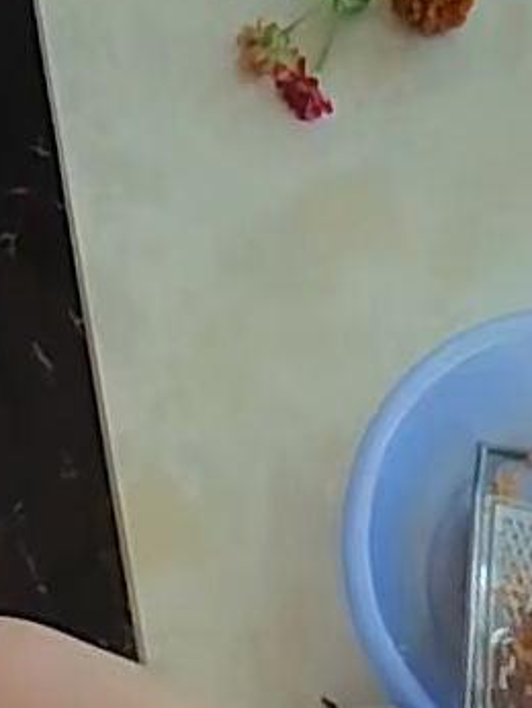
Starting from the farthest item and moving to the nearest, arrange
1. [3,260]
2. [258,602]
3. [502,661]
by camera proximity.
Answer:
[3,260]
[258,602]
[502,661]

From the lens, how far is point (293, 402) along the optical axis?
62.4cm

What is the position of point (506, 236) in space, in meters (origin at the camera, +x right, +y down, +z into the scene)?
(0.139, -0.068, 0.659)

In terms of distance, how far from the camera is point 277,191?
2.232 ft

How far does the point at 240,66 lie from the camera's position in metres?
0.699

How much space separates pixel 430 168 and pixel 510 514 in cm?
22.3

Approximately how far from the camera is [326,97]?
699 mm

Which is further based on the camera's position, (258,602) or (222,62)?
(222,62)

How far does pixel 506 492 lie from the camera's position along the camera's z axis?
59.3 cm

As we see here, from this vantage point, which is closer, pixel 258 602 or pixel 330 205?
pixel 258 602

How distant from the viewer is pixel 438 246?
664 millimetres

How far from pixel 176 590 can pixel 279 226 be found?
21.9cm

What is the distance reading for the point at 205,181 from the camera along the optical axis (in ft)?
2.224

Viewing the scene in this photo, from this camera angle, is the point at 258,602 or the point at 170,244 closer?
the point at 258,602

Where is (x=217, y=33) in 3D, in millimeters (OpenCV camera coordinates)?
(-30, -199, 718)

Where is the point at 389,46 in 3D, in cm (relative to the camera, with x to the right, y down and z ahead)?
(7.8, -19.3, 71.9)

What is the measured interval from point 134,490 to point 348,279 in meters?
0.172

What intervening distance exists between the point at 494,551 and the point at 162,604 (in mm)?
162

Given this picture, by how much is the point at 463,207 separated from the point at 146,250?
0.186m

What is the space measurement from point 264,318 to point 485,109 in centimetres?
19.4

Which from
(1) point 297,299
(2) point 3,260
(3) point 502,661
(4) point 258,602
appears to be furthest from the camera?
(2) point 3,260

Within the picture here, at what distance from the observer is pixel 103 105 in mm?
689

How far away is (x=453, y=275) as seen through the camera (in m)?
0.655
